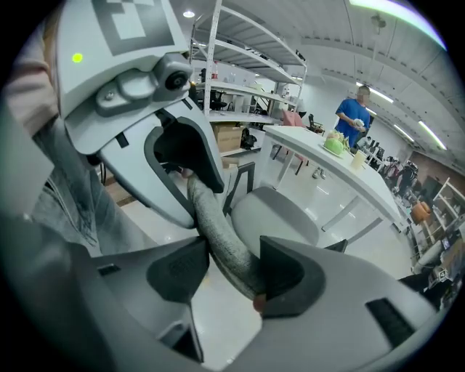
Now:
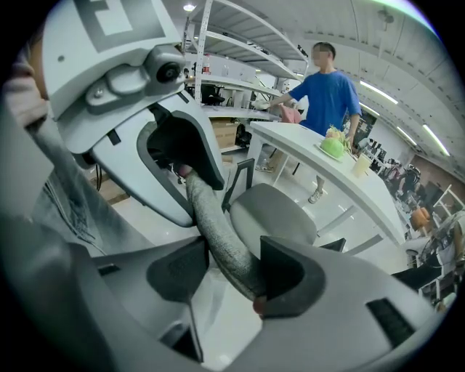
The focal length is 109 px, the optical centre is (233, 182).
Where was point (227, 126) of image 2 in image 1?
[233, 130]
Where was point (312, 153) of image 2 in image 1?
[317, 151]
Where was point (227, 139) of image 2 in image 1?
[233, 142]
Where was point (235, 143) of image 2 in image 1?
[240, 146]
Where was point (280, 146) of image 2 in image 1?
[289, 146]
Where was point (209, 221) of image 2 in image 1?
moved
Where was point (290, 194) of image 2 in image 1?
[293, 195]
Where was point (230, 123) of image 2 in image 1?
[236, 127]
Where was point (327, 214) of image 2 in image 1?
[329, 211]
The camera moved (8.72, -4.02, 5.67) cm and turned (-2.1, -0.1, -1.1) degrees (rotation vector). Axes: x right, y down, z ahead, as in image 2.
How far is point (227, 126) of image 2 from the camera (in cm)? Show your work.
Same point in image 1: (233, 130)
Lens distortion: small
Without the rotation = (233, 130) rotated by (2.1, 0.1, 1.1) degrees = (234, 125)
Parallax in x = 234 - 227 = 7 px, too small to triangulate
Depth by eye: about 126.5 cm
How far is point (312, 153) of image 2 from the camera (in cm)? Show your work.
Same point in image 1: (317, 151)
Lens distortion: too large to triangulate
Depth by eye: about 33.1 cm
